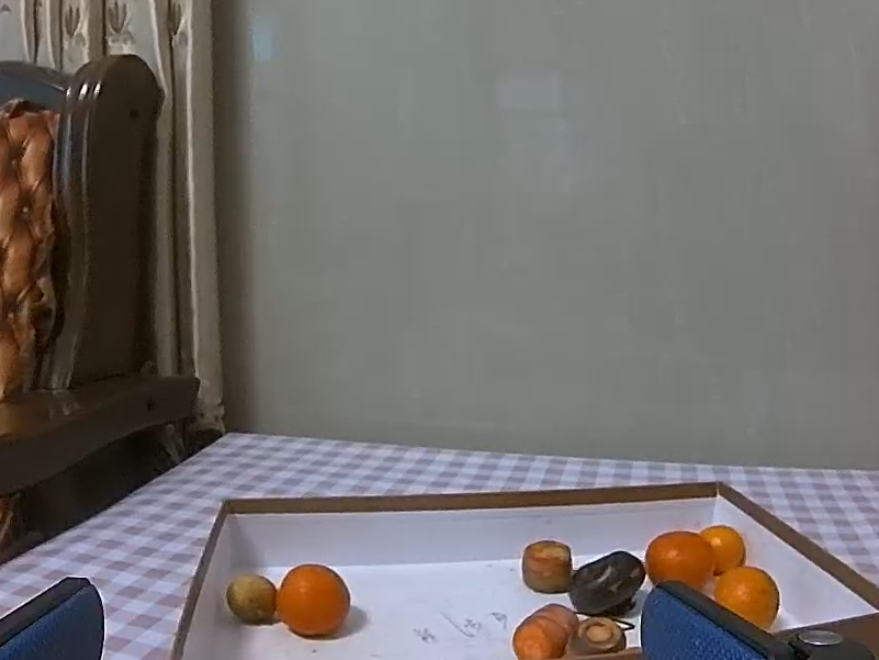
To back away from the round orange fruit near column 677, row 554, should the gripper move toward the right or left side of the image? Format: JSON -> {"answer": "left"}
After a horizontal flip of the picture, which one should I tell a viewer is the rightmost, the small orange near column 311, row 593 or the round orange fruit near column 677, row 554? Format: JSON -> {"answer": "the small orange"}
